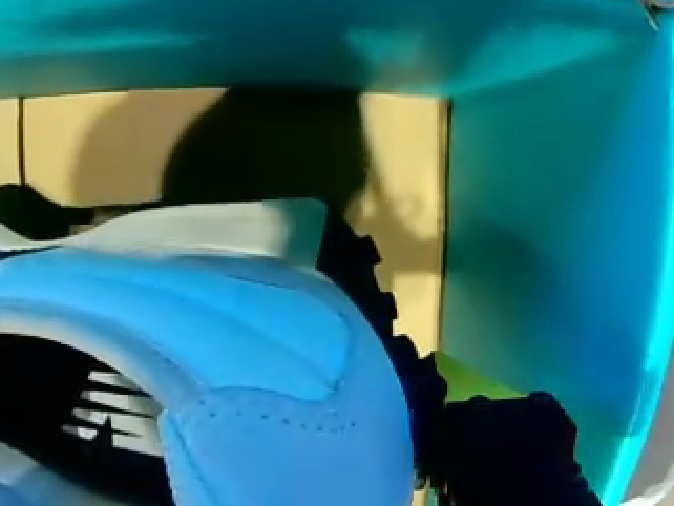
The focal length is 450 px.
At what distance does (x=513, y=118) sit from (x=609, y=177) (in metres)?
0.053

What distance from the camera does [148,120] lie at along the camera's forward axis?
182 mm

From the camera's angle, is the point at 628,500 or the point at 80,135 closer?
the point at 80,135

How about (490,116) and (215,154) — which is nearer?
(490,116)

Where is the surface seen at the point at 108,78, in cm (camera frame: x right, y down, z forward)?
(-8.8, -6.1, 14.2)

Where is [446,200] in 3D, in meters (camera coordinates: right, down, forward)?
(0.050, -0.024, 0.198)

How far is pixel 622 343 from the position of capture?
7.8cm

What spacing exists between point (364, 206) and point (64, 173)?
14.8 centimetres

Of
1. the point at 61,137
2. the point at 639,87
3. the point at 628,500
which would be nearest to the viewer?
the point at 639,87

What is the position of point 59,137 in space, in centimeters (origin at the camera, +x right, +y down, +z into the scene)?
(-13.7, -4.9, 18.1)

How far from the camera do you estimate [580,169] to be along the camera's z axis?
0.090m

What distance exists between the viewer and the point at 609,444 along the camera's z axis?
80 mm

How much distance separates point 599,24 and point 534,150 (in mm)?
52

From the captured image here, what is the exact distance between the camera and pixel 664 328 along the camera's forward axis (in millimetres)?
68

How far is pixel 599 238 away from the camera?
85mm

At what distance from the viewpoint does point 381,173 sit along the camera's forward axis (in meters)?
0.194

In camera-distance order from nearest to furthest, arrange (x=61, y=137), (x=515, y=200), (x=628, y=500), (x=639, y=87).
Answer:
(x=639, y=87) → (x=515, y=200) → (x=61, y=137) → (x=628, y=500)

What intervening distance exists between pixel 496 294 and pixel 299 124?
10.8cm

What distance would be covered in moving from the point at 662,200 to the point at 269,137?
0.157 m

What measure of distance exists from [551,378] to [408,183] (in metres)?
0.113

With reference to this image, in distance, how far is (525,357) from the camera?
0.406 ft

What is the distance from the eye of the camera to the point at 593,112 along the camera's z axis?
0.082m

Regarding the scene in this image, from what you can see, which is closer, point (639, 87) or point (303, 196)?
point (639, 87)
